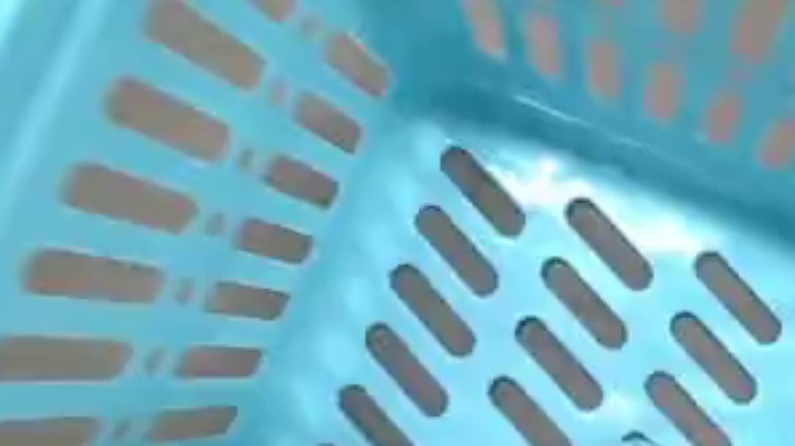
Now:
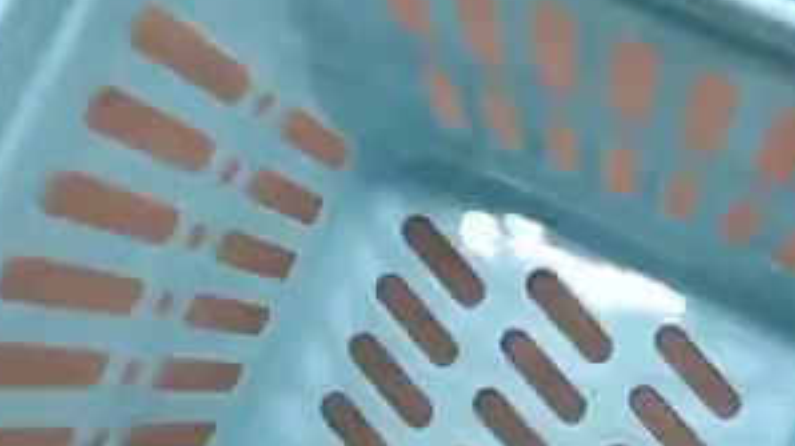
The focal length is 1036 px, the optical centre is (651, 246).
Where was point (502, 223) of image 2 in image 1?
[540, 154]
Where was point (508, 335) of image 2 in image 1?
[548, 264]
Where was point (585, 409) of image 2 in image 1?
[627, 337]
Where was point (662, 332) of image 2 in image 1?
[703, 259]
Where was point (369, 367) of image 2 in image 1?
[411, 298]
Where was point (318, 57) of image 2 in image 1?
out of view
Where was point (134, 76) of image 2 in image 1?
out of view
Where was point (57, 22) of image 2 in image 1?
out of view
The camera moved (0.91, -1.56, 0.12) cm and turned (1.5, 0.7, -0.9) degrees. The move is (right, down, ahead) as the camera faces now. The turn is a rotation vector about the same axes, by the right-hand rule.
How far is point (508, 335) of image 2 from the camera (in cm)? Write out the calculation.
Match in image 1: (548, 264)
Lens distortion: small
Corrected for the turn = (548, 264) rotated by (-1.5, -0.7, 0.9) degrees = (535, 289)
Disparity in y = 289 - 335 = -46 px
Pixels from centre = 289 - 246 = 43 px
Depth = (focal length * move down - pixels from centre * move ahead) / disparity = (1036 * (-1.56) - 43 * 0.12) / (-46) = (-1616.16 - 5.16) / (-46) = -1621.32 / (-46) = 35.2 cm
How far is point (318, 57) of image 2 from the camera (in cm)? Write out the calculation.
Match in image 1: out of view, so can't triangulate
Estimated depth ~ 27.2 cm
